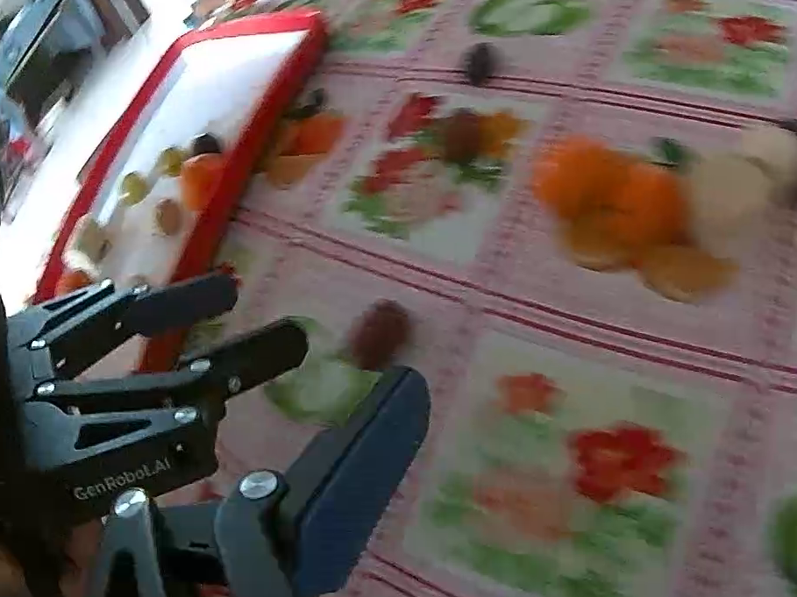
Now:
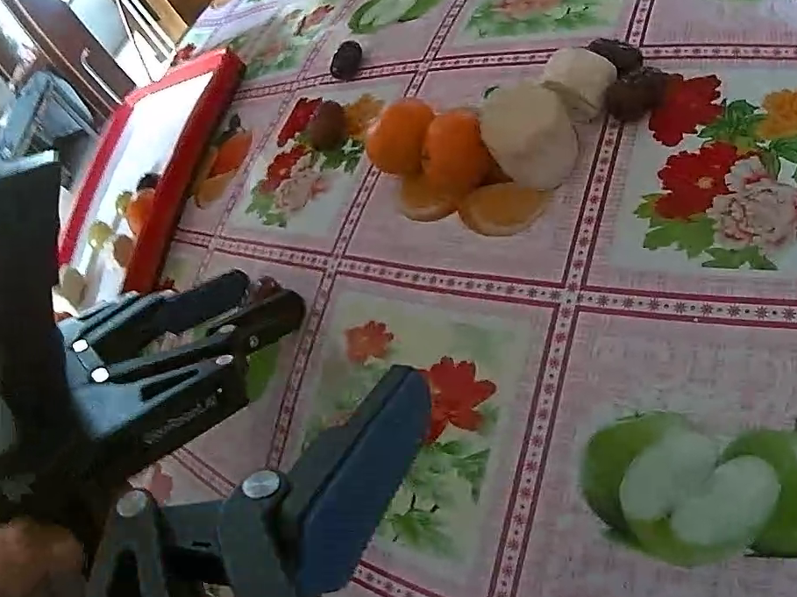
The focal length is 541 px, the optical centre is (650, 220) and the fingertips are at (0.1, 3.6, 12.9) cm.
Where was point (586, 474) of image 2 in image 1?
[774, 540]
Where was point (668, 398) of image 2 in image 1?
out of view
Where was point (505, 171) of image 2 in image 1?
[694, 237]
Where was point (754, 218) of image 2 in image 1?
out of view
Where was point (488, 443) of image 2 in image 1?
[673, 508]
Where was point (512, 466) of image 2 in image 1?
[697, 531]
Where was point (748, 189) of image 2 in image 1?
out of view
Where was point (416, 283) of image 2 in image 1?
[586, 337]
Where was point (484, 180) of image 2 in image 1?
[666, 240]
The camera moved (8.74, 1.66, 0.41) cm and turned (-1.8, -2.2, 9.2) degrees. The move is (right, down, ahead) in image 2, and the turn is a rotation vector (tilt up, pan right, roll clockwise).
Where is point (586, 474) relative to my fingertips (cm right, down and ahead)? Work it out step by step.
Same point in image 1: (774, 540)
Lens distortion: too large to triangulate
Depth by eye ≈ 16.0 cm
Right of the camera ≈ -2.1 cm
Down from the camera ≈ 8.2 cm
Offset = (right, down, depth) − fingertips = (-2.1, 8.2, 16.0) − (0.1, 3.6, 12.9) = (-2.2, 4.6, 3.1) cm
Would closing now pinch that exact spot? no
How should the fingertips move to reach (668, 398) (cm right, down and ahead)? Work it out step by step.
Same point in image 1: out of view, so can't triangulate
Depth by eye ≈ 16.9 cm
Right of the camera ≈ 0.6 cm
Down from the camera ≈ 5.8 cm
Offset = (right, down, depth) − fingertips = (0.6, 5.8, 16.9) − (0.1, 3.6, 12.9) = (0.5, 2.2, 4.0) cm
Would closing now pinch that exact spot? no
